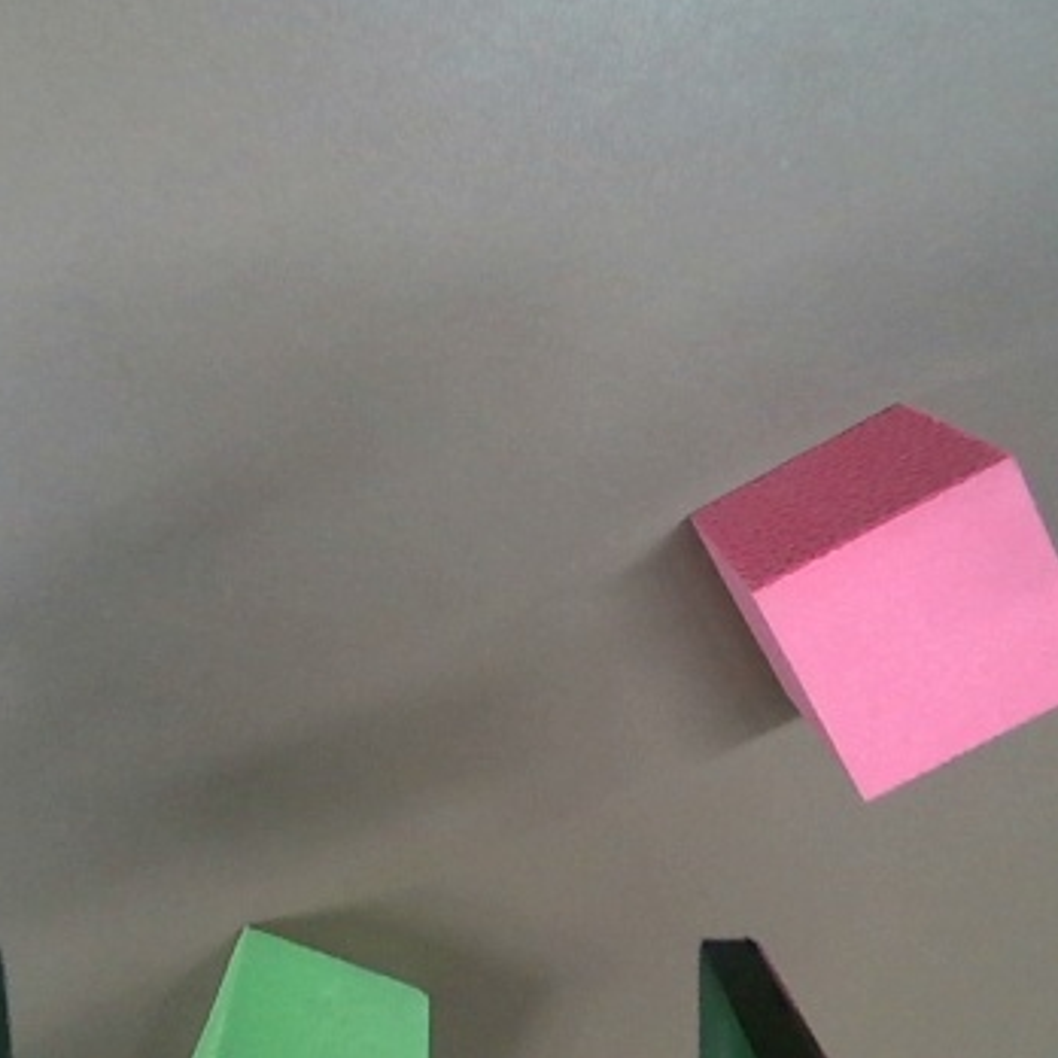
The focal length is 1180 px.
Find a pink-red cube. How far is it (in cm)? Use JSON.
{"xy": [892, 570], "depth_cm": 24.6}
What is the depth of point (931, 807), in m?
0.33
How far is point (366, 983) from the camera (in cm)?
33.9
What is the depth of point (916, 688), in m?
0.25
